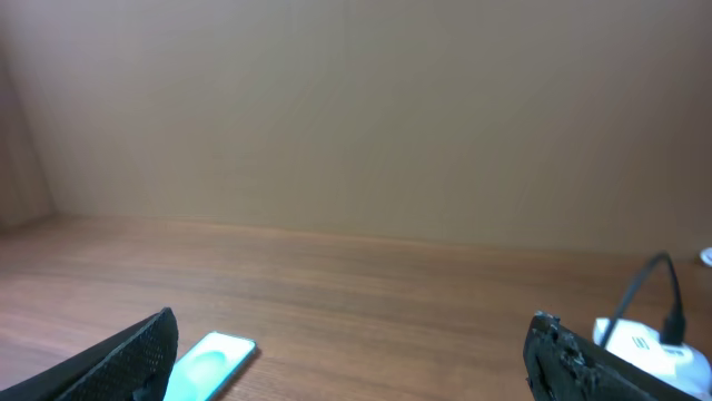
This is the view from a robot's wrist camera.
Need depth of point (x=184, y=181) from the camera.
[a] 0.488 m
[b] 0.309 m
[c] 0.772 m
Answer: c
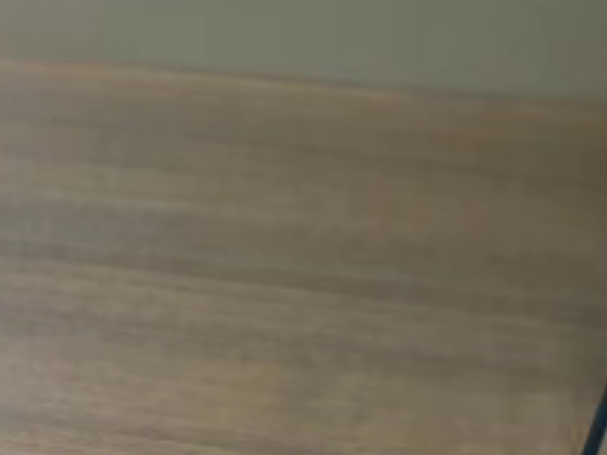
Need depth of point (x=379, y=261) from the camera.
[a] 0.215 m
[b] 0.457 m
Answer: b
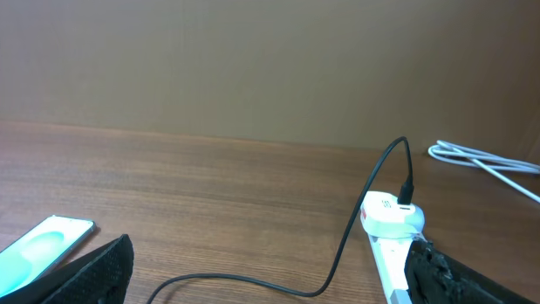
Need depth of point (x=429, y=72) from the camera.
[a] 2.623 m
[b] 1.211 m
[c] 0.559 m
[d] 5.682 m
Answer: c
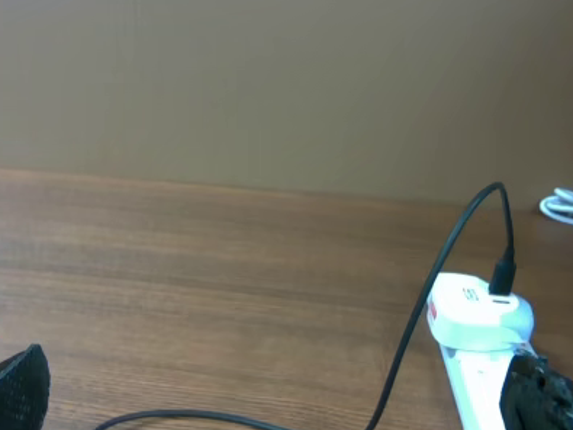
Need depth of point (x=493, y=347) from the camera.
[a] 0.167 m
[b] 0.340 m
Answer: b
